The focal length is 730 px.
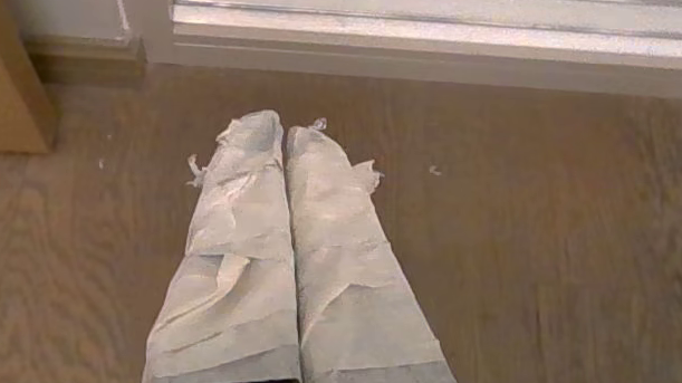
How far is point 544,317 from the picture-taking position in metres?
0.746

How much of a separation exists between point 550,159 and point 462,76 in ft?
0.414

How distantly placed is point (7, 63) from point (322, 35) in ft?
1.071

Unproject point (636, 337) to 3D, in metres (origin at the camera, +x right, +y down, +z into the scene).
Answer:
(0.274, 0.138, 0.753)

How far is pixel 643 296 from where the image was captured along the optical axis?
2.525 feet

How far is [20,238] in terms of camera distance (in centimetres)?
69.0

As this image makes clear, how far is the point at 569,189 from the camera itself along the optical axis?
80.2 centimetres

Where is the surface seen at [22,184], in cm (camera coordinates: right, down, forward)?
(-33.1, -0.7, 71.1)

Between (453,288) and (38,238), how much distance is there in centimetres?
41.5

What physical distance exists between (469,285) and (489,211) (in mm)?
82

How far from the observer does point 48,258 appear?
68.7 cm

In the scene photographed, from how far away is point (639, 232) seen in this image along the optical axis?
79.5 cm

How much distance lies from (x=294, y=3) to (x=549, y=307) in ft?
1.298

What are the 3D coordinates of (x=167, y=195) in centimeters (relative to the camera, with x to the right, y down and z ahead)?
(-17.9, 0.4, 73.2)

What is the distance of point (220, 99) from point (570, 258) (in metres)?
0.392

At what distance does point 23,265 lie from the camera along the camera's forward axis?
0.681 m

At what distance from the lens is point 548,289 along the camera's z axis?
0.757 meters

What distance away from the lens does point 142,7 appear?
0.688 meters
